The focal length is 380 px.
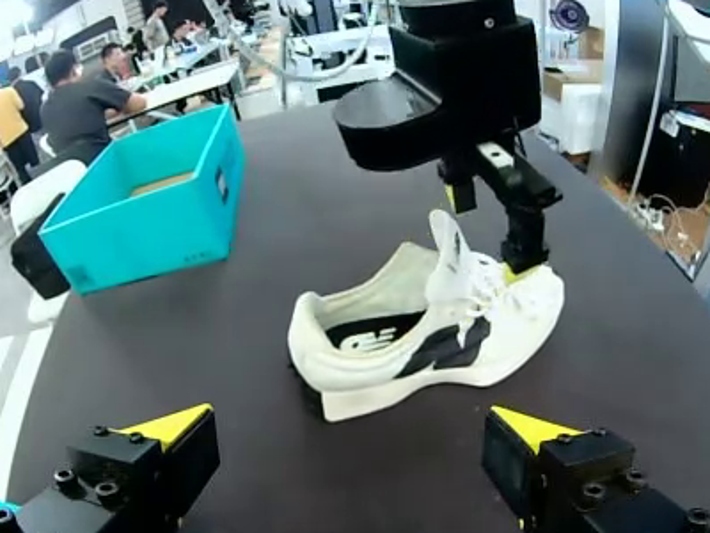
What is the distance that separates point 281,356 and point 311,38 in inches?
97.44

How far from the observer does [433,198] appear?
1.937 ft

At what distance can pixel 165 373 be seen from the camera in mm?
396

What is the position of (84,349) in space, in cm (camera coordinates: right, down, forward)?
(-39.4, 11.9, 43.4)

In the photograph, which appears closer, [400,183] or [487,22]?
[487,22]

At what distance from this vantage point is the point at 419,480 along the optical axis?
0.927 feet

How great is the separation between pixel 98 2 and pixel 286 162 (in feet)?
23.249

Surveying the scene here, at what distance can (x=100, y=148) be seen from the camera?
1413 mm

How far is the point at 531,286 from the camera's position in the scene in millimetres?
334

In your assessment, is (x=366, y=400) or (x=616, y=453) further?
(x=366, y=400)

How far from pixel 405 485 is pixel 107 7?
24.935 ft

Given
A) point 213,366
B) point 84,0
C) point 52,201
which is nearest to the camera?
point 213,366

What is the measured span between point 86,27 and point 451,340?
24.534 feet

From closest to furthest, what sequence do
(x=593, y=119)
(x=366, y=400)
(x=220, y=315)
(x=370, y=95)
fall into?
(x=370, y=95), (x=366, y=400), (x=220, y=315), (x=593, y=119)

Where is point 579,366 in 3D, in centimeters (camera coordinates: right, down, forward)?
(23.7, 10.5, 33.5)

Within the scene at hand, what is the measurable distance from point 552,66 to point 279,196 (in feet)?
6.872

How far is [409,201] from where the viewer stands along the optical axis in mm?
590

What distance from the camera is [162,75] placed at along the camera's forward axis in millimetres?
2474

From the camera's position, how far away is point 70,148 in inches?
48.14

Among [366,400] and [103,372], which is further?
[103,372]

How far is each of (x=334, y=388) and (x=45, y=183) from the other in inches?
61.56

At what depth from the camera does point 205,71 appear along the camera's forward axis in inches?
85.14

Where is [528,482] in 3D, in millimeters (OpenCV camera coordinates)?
(42, 52, 73)
